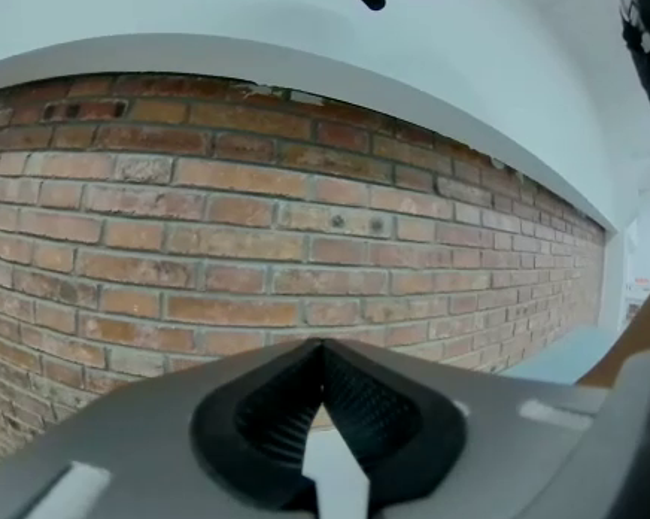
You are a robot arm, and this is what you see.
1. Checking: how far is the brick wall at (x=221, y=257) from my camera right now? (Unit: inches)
The brick wall at (x=221, y=257) sits about 13.8 in away.
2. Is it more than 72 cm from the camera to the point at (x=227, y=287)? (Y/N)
N
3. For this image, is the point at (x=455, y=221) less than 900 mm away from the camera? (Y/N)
Y
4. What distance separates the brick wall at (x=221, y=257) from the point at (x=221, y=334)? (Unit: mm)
It comes to 132 mm.
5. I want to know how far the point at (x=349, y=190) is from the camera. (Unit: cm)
About 41.0 cm from the camera.
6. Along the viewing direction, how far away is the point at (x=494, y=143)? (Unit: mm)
Looks like 419 mm.
